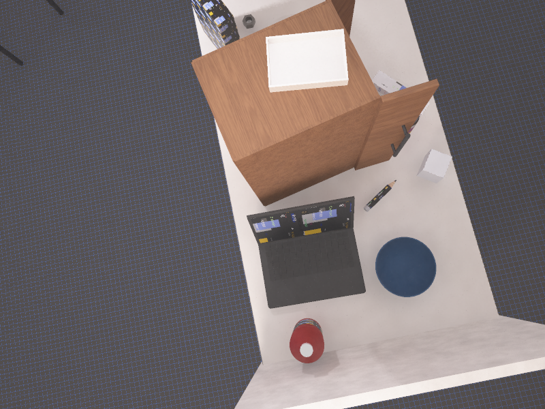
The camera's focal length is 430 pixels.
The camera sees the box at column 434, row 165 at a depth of 4.2 feet.
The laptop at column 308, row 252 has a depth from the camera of 4.4 feet.
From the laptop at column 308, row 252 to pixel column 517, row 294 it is 4.3 feet.
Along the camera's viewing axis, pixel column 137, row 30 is 8.1 feet out.
